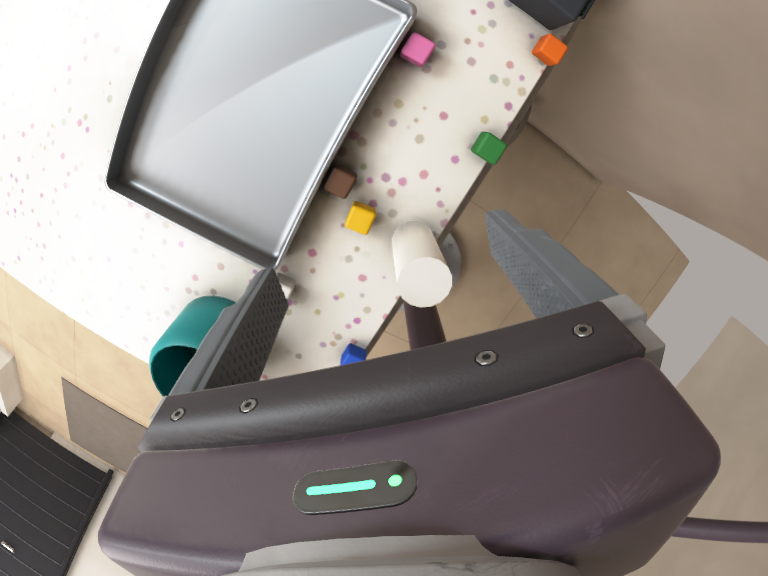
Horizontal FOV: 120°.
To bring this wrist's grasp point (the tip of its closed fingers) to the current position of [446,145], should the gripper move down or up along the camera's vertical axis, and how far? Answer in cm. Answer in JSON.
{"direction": "up", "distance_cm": 11.1}

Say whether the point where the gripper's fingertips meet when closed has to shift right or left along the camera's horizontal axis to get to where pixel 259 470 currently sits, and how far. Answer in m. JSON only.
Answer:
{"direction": "left", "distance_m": 0.020}

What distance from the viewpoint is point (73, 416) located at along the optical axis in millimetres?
1730

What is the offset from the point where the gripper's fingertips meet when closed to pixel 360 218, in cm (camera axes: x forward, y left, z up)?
(12.3, 1.9, 4.5)

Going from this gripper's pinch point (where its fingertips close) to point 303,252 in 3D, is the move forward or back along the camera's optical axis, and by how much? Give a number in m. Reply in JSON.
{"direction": "forward", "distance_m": 0.159}

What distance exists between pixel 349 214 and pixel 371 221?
0.065 ft

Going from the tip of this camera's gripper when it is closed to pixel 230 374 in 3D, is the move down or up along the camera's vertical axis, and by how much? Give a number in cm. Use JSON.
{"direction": "down", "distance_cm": 4.4}

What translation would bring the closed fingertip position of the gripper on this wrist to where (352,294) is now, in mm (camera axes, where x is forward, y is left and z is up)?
(180, 30, -20)

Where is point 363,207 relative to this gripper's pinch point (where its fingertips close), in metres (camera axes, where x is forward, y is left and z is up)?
(0.124, 0.017, 0.055)

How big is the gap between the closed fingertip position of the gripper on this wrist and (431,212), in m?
0.16

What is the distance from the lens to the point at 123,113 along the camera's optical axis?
245 millimetres

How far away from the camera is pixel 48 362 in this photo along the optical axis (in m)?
1.54

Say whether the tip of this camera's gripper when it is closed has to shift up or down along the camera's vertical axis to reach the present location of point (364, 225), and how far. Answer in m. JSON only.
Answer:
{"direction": "up", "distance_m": 0.039}

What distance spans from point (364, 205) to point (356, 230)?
24 millimetres

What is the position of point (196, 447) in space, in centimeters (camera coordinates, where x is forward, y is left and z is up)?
(6.5, 3.9, -3.3)

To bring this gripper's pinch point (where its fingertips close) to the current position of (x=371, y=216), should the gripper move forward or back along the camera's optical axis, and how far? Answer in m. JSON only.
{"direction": "forward", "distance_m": 0.122}

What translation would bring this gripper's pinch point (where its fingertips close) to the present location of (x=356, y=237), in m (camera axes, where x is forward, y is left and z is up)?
(0.154, 0.025, 0.033)

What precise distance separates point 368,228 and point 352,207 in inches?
0.90

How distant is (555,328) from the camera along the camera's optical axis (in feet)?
0.23

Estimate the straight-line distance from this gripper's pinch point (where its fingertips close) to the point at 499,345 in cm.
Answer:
12.1
